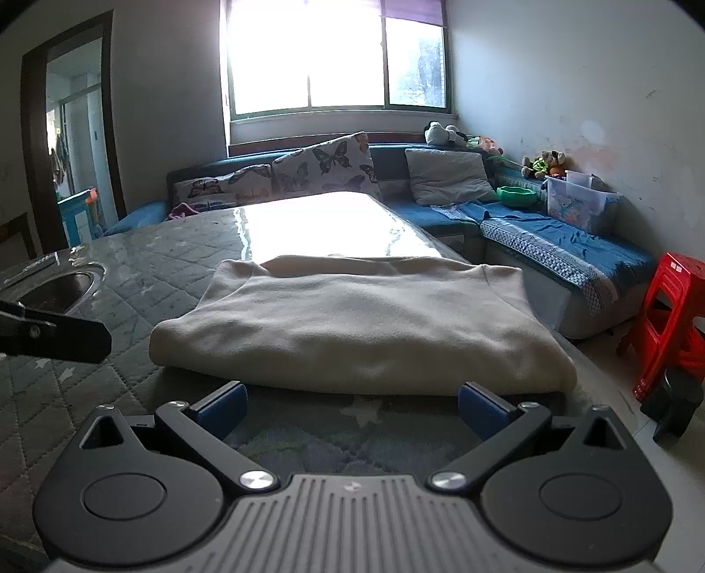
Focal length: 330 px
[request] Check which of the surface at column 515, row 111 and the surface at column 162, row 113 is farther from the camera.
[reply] the surface at column 515, row 111
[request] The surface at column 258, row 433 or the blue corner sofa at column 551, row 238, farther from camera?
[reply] the blue corner sofa at column 551, row 238
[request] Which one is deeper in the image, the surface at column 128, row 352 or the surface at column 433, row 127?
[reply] the surface at column 433, row 127
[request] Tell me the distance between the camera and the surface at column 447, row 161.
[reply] 203 cm
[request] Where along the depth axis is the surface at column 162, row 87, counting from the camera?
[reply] 149 cm
